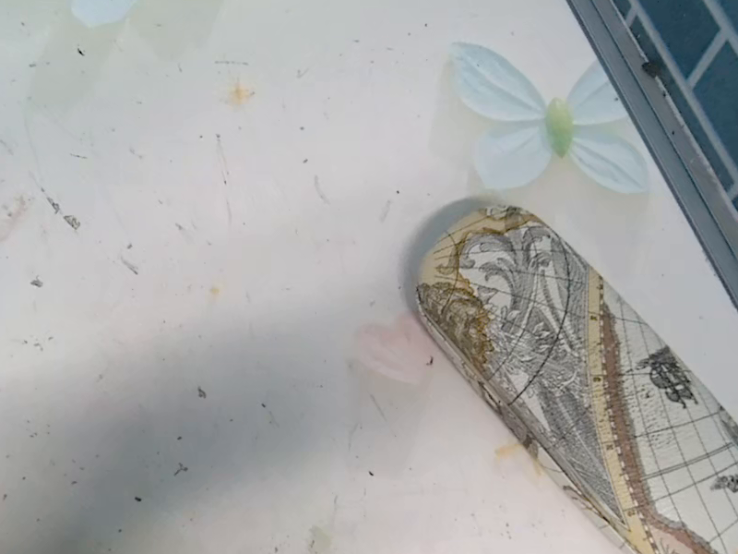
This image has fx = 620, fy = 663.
(1) is point column 17, row 539 nearer to camera compared to point column 654, row 270
Solution: Yes.
(2) Checking: how far is point column 581, row 370 from my camera right now? [centimetres] Answer in a sentence.
Solution: It's roughly 24.6 cm from the lens.
(3) Need to know the nearer one: point column 386, row 487 or point column 206, row 242. Answer in a sentence.
Solution: It's point column 386, row 487.
(4) Distance of point column 14, row 198 from the lens? [centimetres] Tell me briefly.
Solution: Somewhere near 29.6 cm.
(5) Find the distance between point column 491, row 136 and the camera. [centimetres] Tell me briefly.
Solution: Roughly 33.8 cm from the viewpoint.
